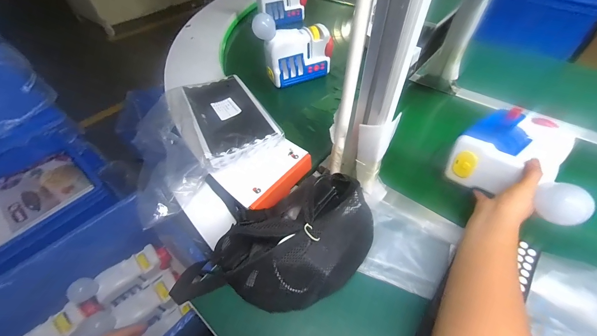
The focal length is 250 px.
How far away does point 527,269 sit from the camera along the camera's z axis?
0.390 m

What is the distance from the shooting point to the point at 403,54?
0.978 feet

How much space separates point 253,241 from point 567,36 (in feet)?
6.870

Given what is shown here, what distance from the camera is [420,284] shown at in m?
0.388

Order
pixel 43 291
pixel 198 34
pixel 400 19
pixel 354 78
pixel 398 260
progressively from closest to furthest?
1. pixel 400 19
2. pixel 354 78
3. pixel 398 260
4. pixel 43 291
5. pixel 198 34

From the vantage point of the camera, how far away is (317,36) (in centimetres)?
71.7

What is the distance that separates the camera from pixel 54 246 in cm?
65.3

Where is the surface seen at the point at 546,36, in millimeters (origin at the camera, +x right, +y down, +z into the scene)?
(1464, -775, 1478)

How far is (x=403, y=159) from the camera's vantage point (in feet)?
3.038

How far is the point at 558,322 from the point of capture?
0.342 m

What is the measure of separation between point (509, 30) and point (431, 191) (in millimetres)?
1702

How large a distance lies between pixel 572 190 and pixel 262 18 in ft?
2.263

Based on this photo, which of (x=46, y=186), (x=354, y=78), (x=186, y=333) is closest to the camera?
(x=354, y=78)

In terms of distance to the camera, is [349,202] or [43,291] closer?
[349,202]

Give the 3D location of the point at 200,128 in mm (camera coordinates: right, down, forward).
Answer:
(-207, -83, 529)

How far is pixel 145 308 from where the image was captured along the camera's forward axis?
69.3 cm

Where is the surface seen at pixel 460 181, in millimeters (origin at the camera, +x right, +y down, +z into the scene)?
(301, 25, 468)

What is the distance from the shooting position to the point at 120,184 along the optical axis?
3.563ft

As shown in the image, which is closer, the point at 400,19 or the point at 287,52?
the point at 400,19

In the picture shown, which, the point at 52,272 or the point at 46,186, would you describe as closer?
the point at 52,272

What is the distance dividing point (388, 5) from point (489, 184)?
1.138 ft

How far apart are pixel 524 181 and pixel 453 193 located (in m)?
0.145

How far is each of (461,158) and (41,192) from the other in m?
1.169
